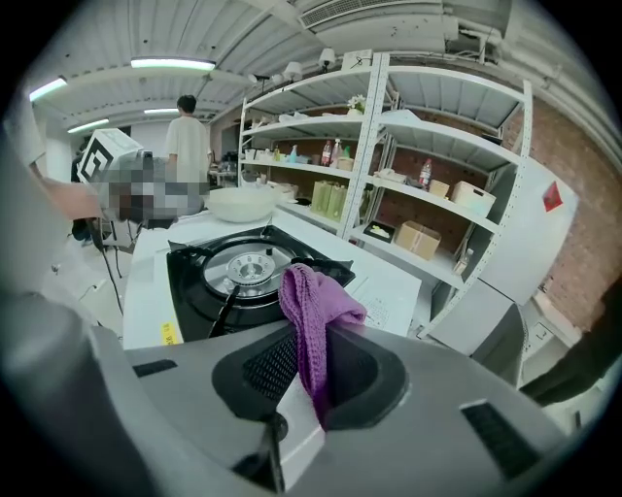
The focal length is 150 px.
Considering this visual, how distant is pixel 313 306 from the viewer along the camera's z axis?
9.6 cm

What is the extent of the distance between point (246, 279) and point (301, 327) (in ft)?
0.373

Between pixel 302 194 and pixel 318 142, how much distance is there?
760mm

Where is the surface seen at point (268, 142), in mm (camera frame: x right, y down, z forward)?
(-765, -1924, 2257)

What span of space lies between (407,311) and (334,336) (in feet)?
0.894

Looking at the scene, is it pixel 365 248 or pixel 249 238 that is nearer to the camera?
pixel 249 238

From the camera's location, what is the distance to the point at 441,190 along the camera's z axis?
68.9 centimetres

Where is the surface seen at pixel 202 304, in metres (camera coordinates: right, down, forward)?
(-0.114, 0.058, 0.129)

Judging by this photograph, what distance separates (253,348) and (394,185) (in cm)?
106.7

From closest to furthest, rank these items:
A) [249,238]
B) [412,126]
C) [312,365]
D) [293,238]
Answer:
[312,365] → [249,238] → [293,238] → [412,126]

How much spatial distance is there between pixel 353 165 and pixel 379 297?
3.685 ft

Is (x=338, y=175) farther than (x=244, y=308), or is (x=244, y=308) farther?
(x=338, y=175)

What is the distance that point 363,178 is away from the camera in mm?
956

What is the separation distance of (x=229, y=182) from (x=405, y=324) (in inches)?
150.07

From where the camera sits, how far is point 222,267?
0.183 metres

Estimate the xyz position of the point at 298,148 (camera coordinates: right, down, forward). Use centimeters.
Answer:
(-18.6, -151.5, 195.1)

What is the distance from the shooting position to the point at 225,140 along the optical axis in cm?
251.2

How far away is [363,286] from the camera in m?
0.193

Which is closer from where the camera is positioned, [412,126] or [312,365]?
[312,365]

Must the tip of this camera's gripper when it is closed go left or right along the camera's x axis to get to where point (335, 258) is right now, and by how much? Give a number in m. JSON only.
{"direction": "right", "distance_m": 0.075}

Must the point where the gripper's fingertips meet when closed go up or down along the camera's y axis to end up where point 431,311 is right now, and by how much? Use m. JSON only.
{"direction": "down", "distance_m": 0.492}

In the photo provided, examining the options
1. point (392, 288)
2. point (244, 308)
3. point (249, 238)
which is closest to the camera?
point (244, 308)

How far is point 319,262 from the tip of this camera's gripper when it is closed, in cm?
10.0

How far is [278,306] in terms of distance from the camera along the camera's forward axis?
0.479 feet

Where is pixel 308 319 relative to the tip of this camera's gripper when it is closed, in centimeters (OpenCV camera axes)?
(0.5, -0.6, -1.4)

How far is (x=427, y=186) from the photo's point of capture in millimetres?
807

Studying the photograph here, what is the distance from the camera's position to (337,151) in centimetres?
112.4
